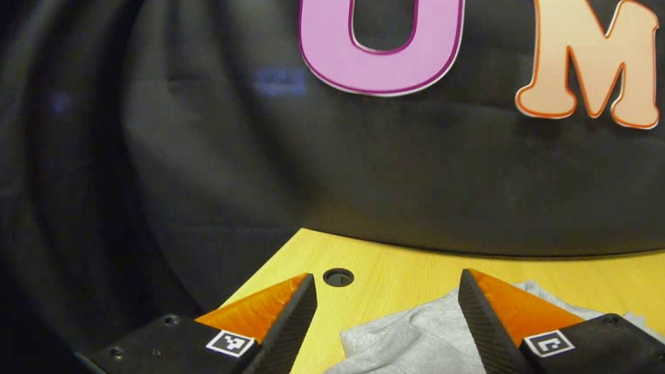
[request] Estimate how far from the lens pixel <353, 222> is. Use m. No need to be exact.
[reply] 0.46
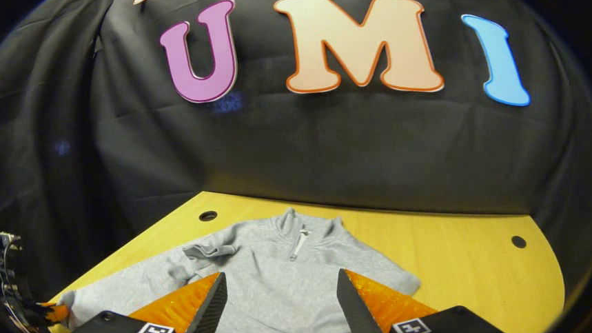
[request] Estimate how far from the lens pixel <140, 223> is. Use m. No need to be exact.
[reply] 0.75
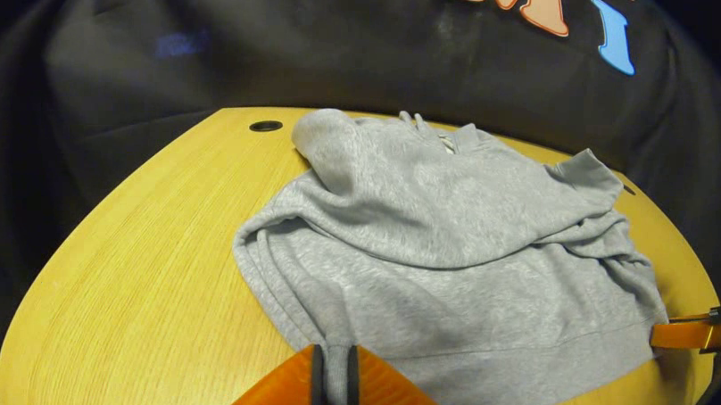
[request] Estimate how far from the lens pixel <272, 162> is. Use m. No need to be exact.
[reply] 0.33
